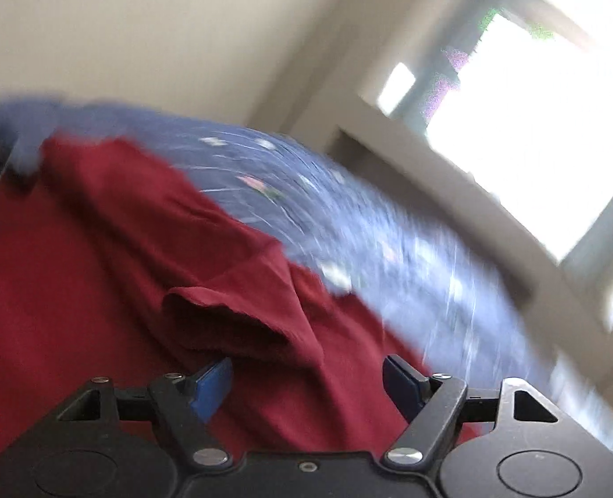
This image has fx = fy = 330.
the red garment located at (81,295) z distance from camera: 17.0cm.
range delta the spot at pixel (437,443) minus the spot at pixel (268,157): -68.0cm.
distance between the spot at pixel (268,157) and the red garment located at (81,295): 61.6cm.
